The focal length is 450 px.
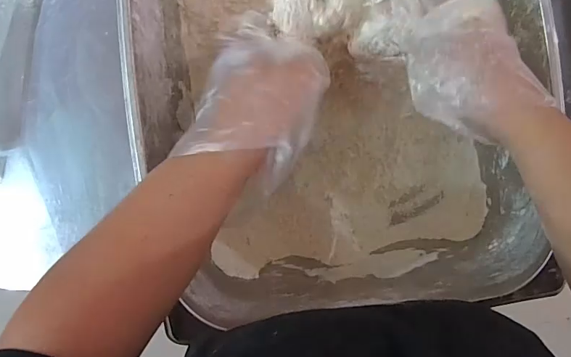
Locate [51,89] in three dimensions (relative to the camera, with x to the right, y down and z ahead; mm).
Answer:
(-269, -101, 455)

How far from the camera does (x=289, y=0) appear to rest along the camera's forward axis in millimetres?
302

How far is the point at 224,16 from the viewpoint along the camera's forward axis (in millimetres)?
392

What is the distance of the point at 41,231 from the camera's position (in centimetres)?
47.1

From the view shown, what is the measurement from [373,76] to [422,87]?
74mm

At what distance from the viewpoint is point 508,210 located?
1.249 feet

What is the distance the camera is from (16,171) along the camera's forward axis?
1.540 feet

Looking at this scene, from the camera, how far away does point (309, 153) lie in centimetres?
43.3

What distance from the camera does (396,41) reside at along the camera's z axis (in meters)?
0.312

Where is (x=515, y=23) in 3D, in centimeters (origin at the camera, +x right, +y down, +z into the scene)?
(18.7, -12.9, 31.8)

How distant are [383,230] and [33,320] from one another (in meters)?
0.336

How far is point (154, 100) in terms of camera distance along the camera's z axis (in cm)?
33.1

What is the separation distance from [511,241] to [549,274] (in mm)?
61

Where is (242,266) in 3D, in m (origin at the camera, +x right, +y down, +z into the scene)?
(-0.042, 0.084, 0.428)

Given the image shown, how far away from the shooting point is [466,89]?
0.838 ft
